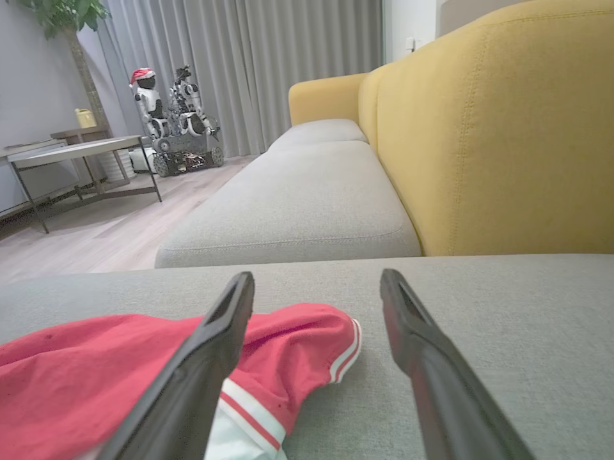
> Would you say the spot at (192, 203) lies more than 0.9m from where the camera is? True or false?
true
> Please report the distance between the lens and the garment at pixel (94, 383). I need it in meters. Leave out the unit.
0.232
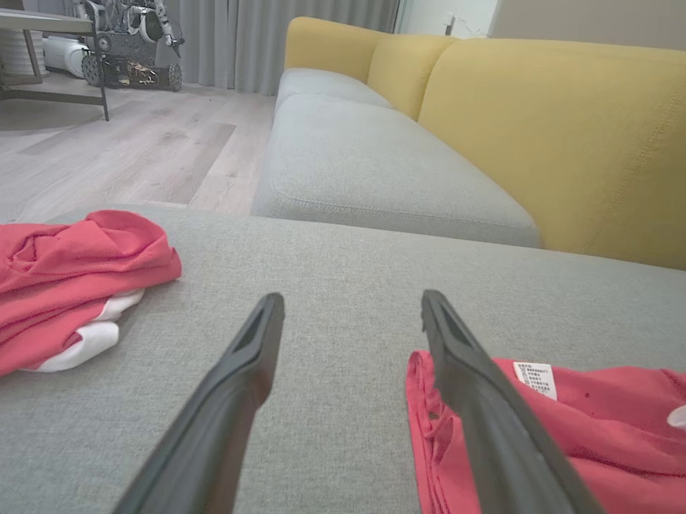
> Would you say the wooden floor at pixel (71, 142) lies more than 1m from where the camera is? True or false?
true
> Please report the distance between the lens and the spot at (41, 205). I need it in meters. Leave out the unit.
1.060
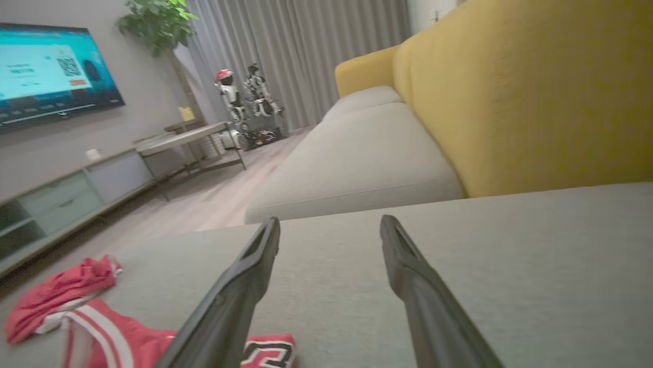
> Would you say the spot at (233, 275) lies more than 0.2m from where the camera is? True or false?
false
> Please report the distance between the lens and the spot at (86, 85). I need it in meters. Leave out the unit.
2.149
